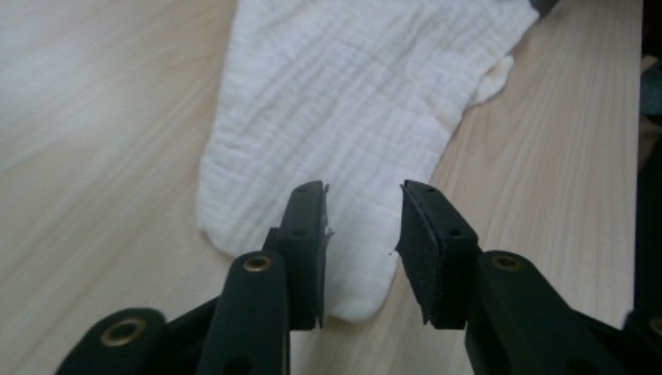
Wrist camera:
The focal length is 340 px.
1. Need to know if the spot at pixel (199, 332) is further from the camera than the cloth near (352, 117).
No
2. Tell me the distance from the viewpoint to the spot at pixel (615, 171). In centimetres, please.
18.3
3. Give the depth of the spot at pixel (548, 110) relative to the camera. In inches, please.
8.0
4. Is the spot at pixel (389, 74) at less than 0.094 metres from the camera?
No
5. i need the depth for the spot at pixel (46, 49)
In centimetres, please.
19.1
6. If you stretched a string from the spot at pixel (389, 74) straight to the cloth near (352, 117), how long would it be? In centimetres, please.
4.1
